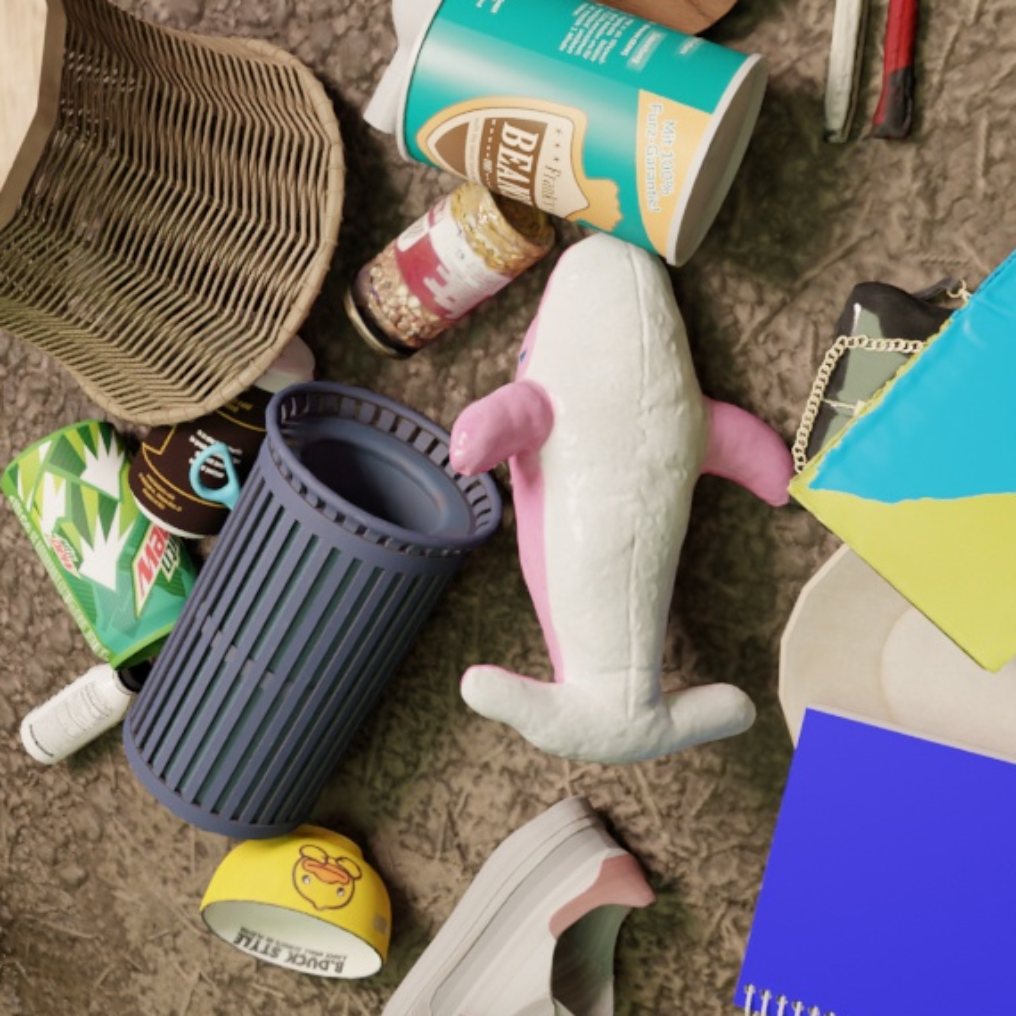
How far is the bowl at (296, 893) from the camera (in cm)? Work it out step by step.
Endpoints: (200, 903), (391, 903)
Physical span ~ 11.8 cm
Apparent span = 391 - 200 = 191 px
Focal length ~ 1640 px
Depth = focal length * physical span / apparent span = 1640 * 11.8 / 191 = 101.3 cm
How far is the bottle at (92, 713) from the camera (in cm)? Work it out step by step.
Endpoints: (24, 750), (149, 664)
Physical span ~ 10.3 cm
Apparent span = sqrt((149 - 24)**2 + (750 - 664)**2) = 152 px
Depth = focal length * physical span / apparent span = 1640 * 10.3 / 152 = 111.1 cm
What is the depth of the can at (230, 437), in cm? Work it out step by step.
Endpoints: (296, 336), (176, 536)
Physical span ~ 13.9 cm
Apparent span = sqrt((296 - 176)**2 + (536 - 336)**2) = 233 px
Depth = focal length * physical span / apparent span = 1640 * 13.9 / 233 = 97.8 cm
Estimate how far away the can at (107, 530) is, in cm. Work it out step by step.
Endpoints: (36, 442), (156, 652)
Physical span ~ 15.4 cm
Apparent span = sqrt((156 - 36)**2 + (652 - 442)**2) = 242 px
Depth = focal length * physical span / apparent span = 1640 * 15.4 / 242 = 104.4 cm
